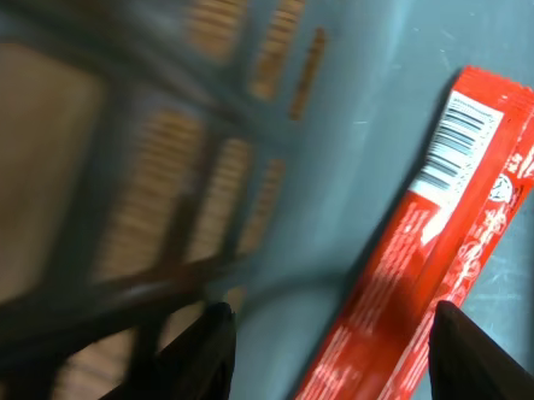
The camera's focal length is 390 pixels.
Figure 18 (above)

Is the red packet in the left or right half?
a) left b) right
b) right

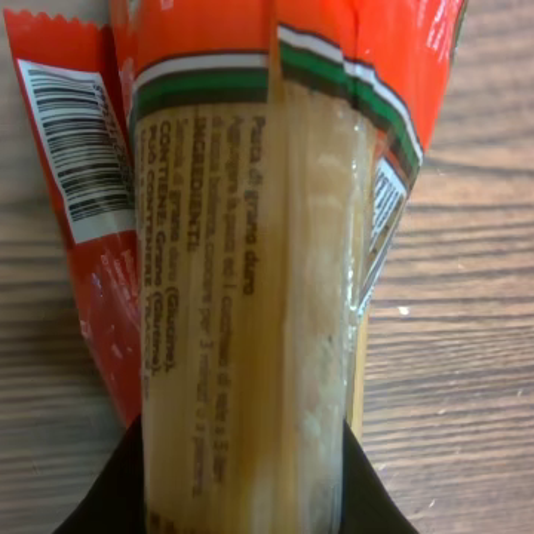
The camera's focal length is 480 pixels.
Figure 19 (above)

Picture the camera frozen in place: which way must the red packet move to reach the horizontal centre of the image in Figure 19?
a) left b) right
b) right

